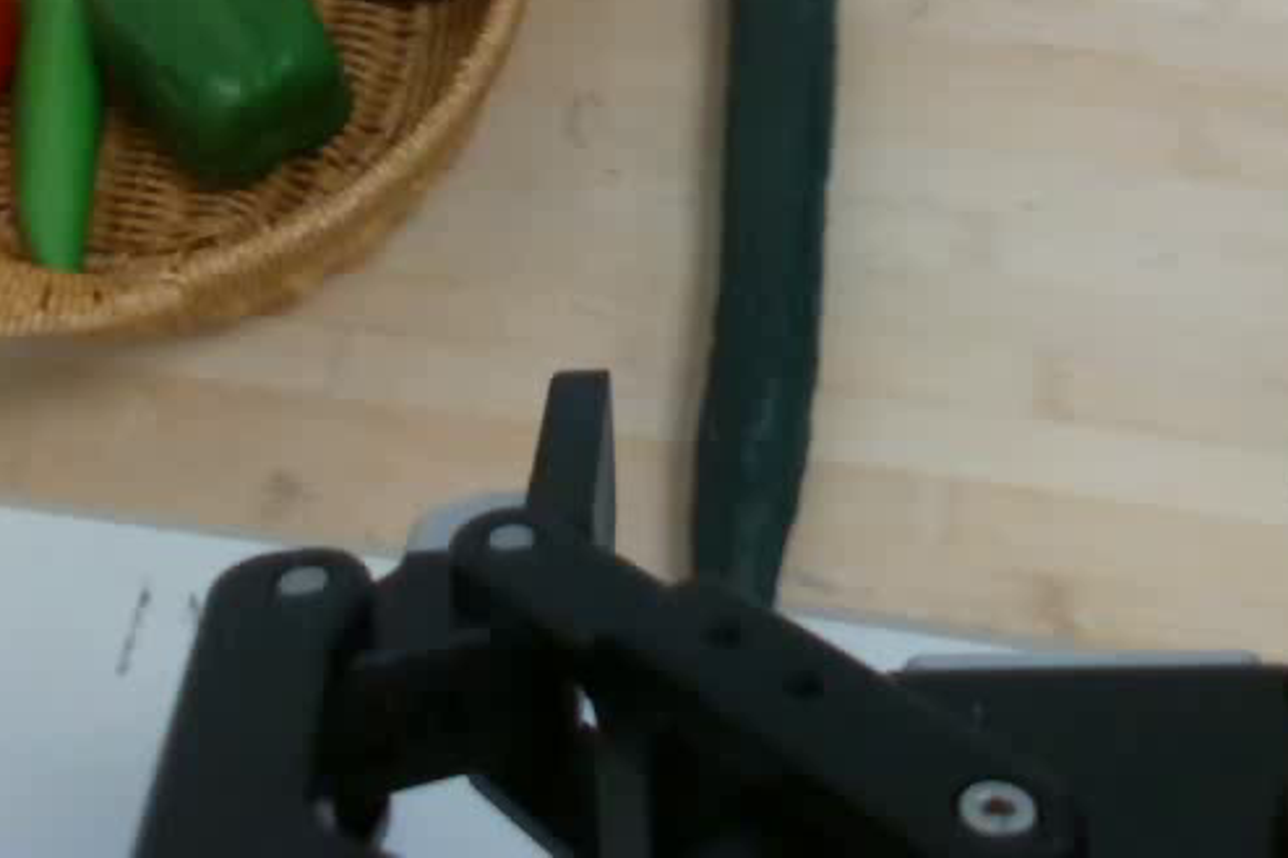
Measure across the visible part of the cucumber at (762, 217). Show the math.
Physical size ≈ 3.2 cm
Endpoints: (723, 215), (822, 220)
Size in pixels = √((822 − 723)² + (220 − 215)²) = 99 px
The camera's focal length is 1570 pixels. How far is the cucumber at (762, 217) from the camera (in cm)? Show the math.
Distance from the camera = focal length × physical size / size in pixels = 1570 × 3.2 / 99 = 50.7 cm
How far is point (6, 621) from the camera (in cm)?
47.2
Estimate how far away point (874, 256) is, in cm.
53.2
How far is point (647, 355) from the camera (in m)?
0.514
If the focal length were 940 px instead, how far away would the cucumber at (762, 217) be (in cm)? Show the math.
Distance from the camera = focal length × physical size / size in pixels = 940 × 3.2 / 99 = 30.4 cm
